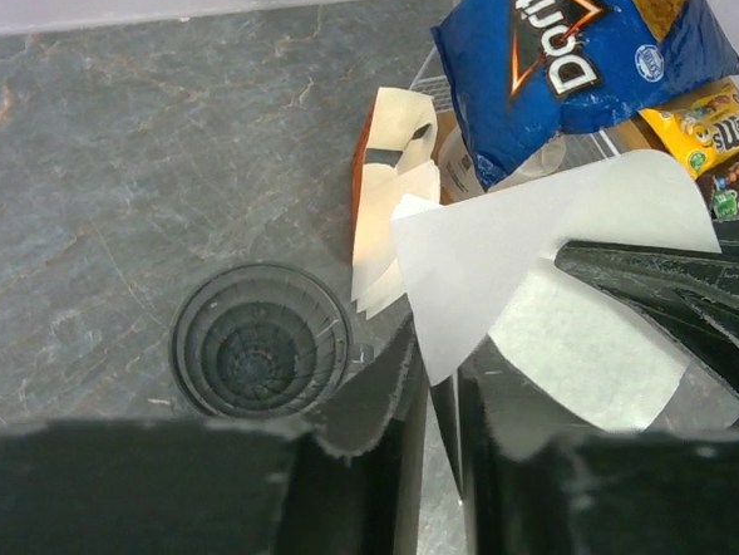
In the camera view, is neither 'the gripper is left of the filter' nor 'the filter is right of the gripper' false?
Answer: no
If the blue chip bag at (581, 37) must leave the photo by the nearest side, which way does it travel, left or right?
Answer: right
